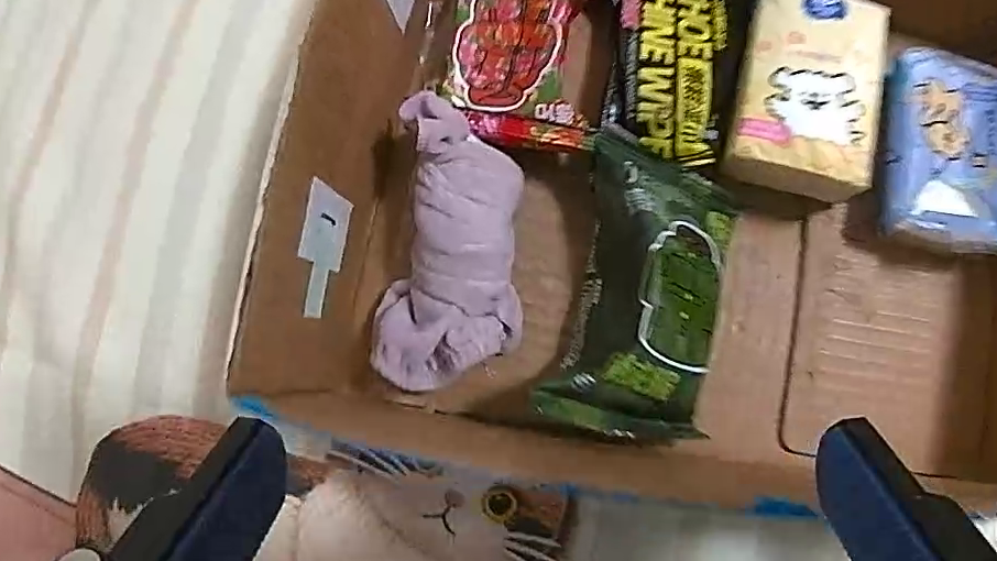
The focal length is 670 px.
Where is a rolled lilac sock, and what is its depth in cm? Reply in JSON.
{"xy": [457, 251], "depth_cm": 25.7}
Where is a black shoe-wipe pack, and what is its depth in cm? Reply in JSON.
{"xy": [670, 63], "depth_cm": 29.3}
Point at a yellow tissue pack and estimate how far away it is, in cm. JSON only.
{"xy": [812, 87], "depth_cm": 27.5}
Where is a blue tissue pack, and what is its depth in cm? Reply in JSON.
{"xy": [949, 164], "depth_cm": 28.4}
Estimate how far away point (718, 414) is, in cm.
29.1
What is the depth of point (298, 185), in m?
0.222
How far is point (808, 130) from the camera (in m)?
0.273
